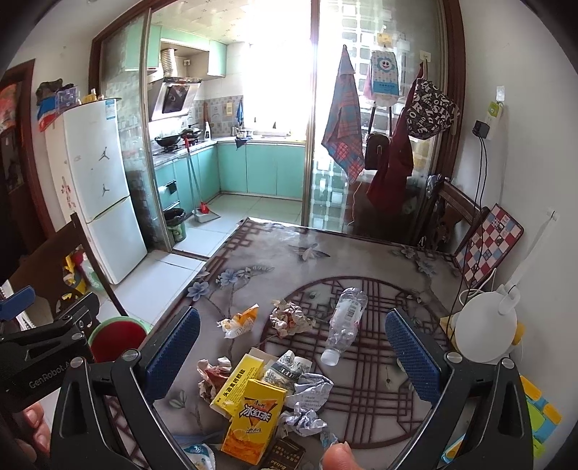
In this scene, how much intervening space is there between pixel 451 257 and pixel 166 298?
1.71 m

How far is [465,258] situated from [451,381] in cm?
70.1

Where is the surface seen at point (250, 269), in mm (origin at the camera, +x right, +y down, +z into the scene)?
(-107, 69, 598)

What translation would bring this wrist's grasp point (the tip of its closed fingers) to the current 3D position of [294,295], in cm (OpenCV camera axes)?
(0.9, 8.6, 39.9)

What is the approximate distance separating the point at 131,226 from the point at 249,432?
190.6 cm

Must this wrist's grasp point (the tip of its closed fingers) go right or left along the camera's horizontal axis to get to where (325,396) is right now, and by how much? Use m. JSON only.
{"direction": "right", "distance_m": 0.055}

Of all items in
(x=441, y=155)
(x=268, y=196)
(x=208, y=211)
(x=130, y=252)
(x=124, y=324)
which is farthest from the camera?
(x=268, y=196)

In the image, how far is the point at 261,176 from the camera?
2759 mm

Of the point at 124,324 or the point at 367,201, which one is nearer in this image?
the point at 124,324

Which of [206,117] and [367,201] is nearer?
[367,201]

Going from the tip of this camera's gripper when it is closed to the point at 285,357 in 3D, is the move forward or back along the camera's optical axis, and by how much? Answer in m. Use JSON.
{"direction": "forward", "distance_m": 0.208}

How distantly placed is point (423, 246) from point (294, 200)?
2019mm

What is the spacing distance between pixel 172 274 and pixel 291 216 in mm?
1397

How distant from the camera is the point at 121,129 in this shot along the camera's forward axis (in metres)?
1.31

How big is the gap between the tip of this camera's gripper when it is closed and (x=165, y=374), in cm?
8.1

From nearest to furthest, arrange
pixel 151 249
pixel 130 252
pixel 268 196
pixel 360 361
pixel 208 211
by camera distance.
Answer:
pixel 360 361 → pixel 130 252 → pixel 151 249 → pixel 208 211 → pixel 268 196

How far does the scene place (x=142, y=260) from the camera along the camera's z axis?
173.7cm

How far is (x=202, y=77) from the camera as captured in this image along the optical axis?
2.30m

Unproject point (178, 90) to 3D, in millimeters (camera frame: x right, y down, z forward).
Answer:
(-1334, -1840, 1946)

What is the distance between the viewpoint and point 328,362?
0.36 meters

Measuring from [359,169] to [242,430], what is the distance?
3.685 feet

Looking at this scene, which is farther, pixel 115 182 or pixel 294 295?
pixel 115 182

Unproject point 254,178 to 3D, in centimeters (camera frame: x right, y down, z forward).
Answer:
(-46.0, -85.6, 279.6)

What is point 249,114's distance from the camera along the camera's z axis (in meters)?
2.81

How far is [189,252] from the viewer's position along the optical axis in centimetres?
187.5

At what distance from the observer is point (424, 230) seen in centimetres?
101.5

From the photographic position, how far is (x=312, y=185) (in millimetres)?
1245
